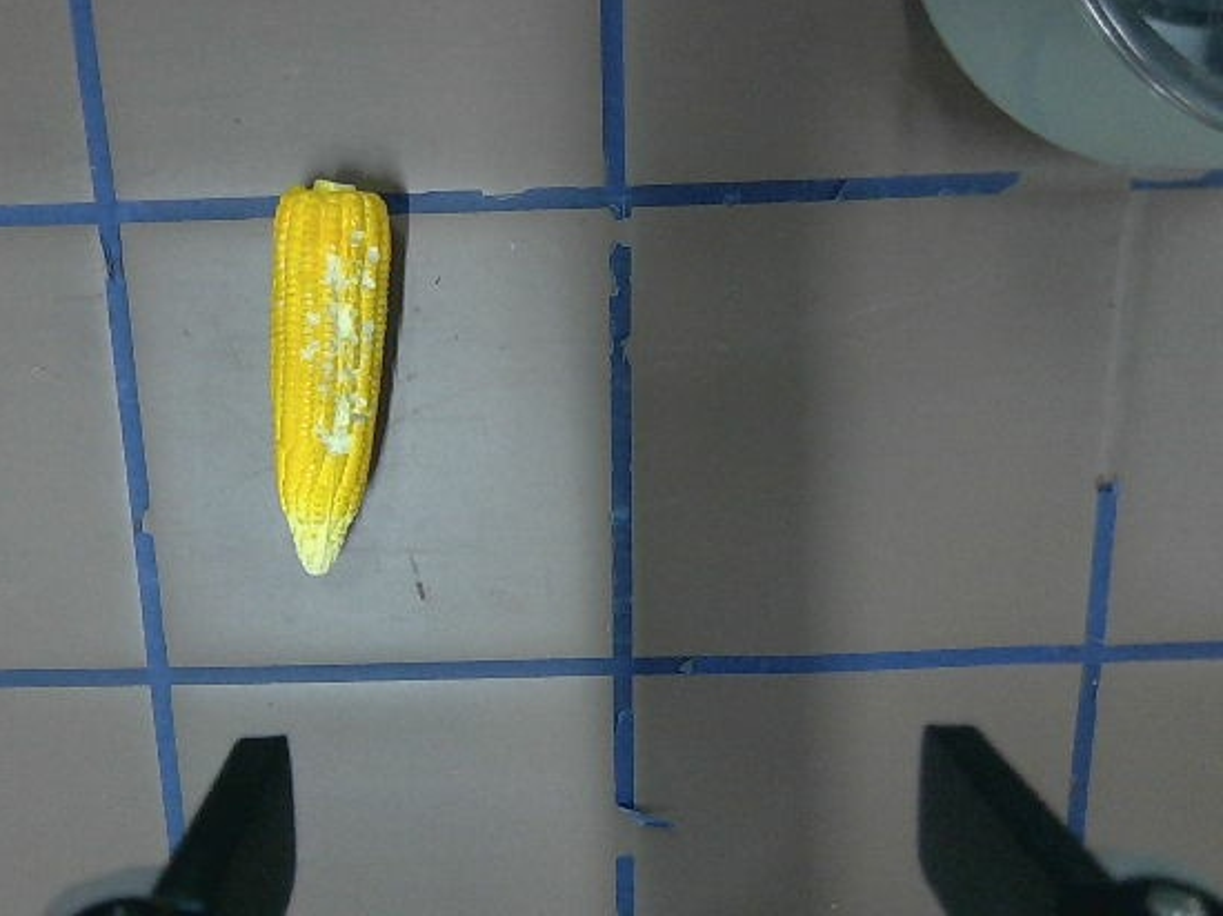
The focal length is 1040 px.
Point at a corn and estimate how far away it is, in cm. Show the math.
Location: (330, 227)
Edges: (320, 574), (334, 183)
Apparent span = √((334 − 320)² + (574 − 183)²) = 391 px
Real span ≈ 17.6 cm
Depth = focal length × real span ÷ apparent span = 1040 × 17.6 ÷ 391 = 46.8 cm
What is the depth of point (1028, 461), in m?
0.500
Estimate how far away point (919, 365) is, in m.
0.490
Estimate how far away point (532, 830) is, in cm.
54.8
